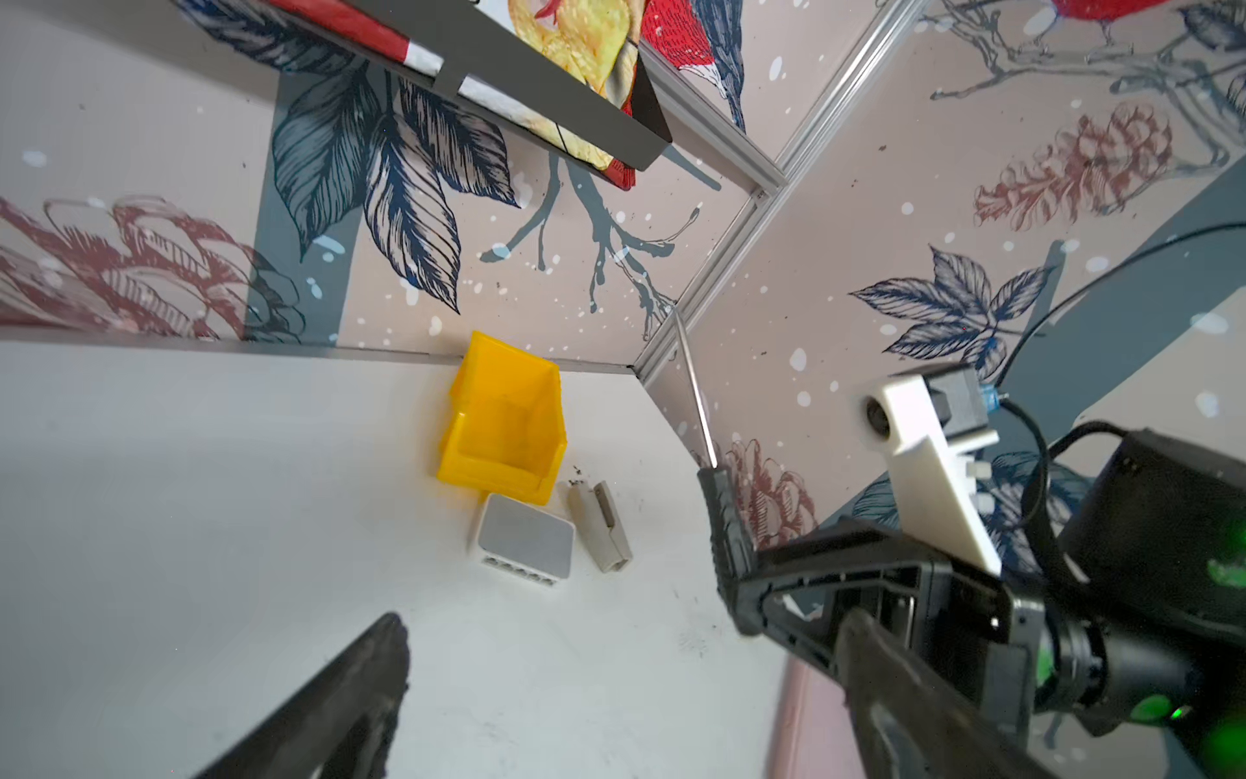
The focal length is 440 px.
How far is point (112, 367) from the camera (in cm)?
36.3
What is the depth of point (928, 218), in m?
0.608
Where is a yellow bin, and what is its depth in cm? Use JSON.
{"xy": [503, 445], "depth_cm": 54.5}
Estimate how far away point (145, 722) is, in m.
0.247
